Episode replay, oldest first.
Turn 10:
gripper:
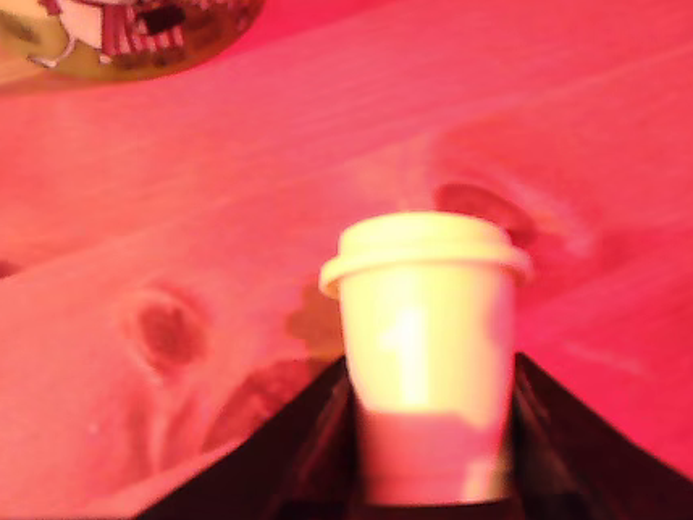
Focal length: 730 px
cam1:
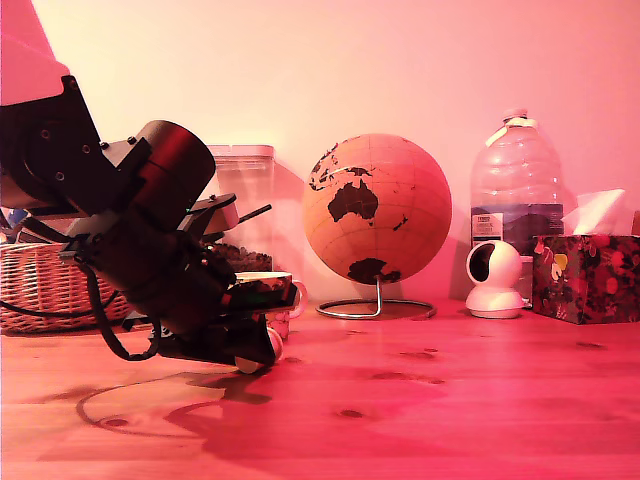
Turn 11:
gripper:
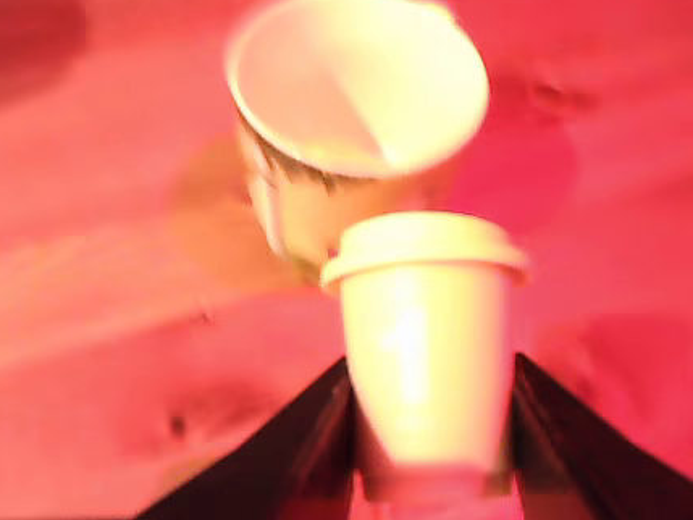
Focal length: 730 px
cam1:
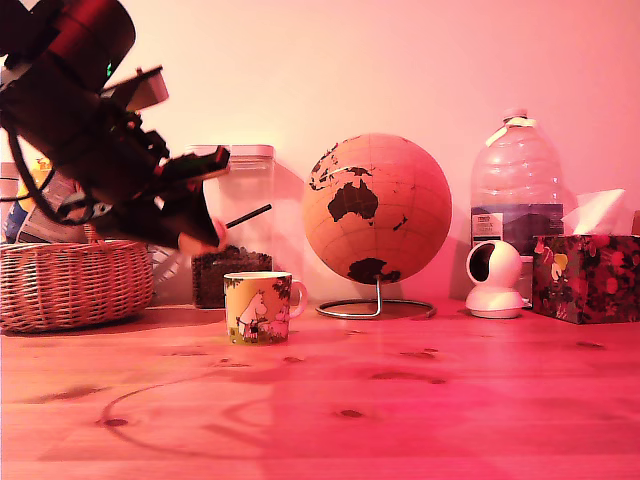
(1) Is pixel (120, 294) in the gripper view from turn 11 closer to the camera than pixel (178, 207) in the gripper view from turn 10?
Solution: no
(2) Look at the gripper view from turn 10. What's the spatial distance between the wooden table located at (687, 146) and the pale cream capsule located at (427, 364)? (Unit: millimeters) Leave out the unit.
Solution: 99
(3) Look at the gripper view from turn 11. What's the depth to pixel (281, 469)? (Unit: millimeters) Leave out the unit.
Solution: 95
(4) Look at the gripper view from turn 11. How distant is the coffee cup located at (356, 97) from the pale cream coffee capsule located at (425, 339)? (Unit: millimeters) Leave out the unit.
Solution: 183
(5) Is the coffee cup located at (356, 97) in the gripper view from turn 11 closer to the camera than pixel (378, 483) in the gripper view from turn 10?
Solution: no
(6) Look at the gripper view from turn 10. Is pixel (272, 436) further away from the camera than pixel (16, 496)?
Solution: no
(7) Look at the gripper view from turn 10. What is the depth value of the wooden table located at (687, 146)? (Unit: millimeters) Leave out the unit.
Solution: 168
